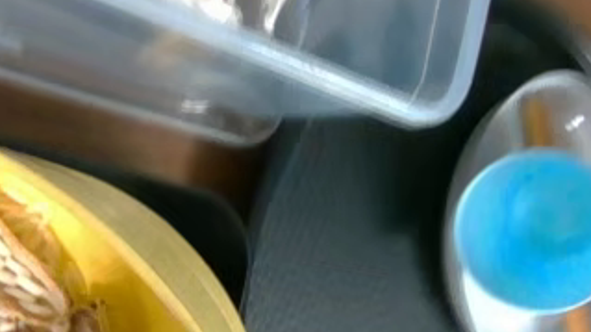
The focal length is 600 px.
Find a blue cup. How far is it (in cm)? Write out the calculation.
Position in the image: (540, 212)
Opposite edges: (505, 303), (576, 160)
Apparent span = √((576 − 505)² + (303 − 160)²) = 160 px
Real span ≈ 7.2 cm
Depth = focal length × real span ÷ apparent span = 600 × 7.2 ÷ 160 = 27.0 cm
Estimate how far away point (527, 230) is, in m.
0.281
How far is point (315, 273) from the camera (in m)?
0.290
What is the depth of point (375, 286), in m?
0.313
